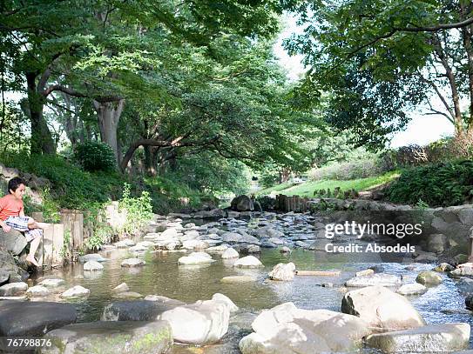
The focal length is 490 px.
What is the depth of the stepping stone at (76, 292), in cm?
606.2
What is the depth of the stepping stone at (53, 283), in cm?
660.2
